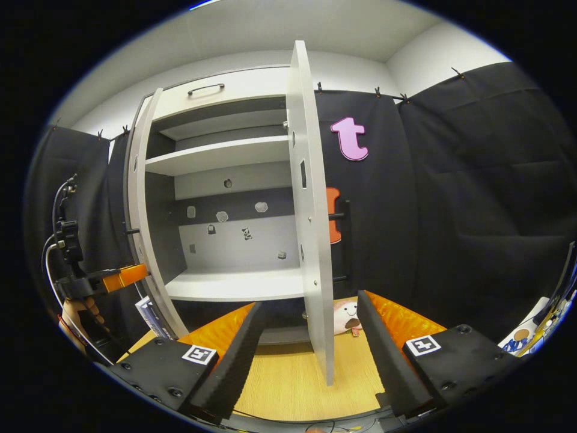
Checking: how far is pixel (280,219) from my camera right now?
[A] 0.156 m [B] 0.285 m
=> B
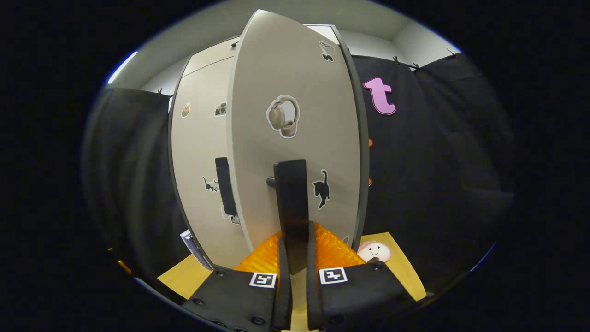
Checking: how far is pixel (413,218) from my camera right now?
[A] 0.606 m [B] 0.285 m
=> B
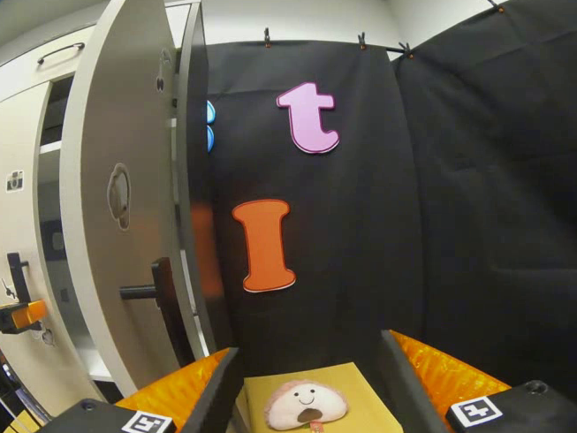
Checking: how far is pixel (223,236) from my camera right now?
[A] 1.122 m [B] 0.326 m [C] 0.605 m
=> B
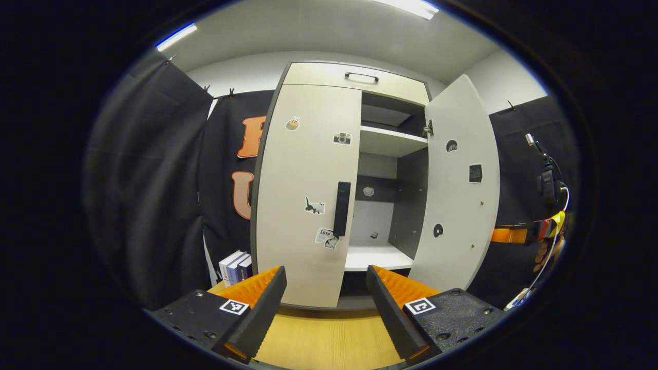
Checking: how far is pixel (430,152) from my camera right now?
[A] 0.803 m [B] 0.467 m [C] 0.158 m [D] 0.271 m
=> B
